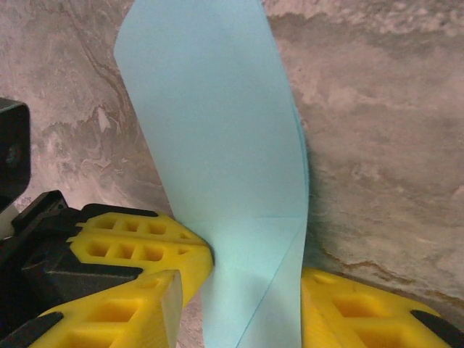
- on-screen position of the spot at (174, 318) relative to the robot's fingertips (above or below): below
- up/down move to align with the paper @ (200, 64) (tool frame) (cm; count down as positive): -6.3
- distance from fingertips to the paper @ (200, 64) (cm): 8.4
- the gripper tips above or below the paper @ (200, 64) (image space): below
